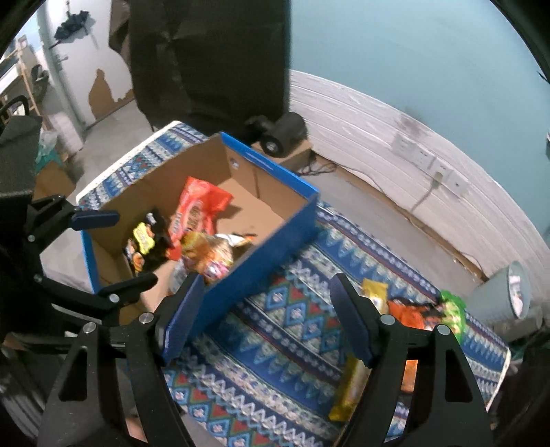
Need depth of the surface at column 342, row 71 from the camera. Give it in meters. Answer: 0.597 m
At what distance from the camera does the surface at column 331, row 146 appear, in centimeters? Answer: 88.7 cm
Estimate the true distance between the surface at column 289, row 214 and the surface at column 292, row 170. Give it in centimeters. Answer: 63.5 cm
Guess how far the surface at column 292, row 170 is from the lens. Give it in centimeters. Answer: 93.0 cm
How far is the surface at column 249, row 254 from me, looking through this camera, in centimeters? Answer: 21.1 cm
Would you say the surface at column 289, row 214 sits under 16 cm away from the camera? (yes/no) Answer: no
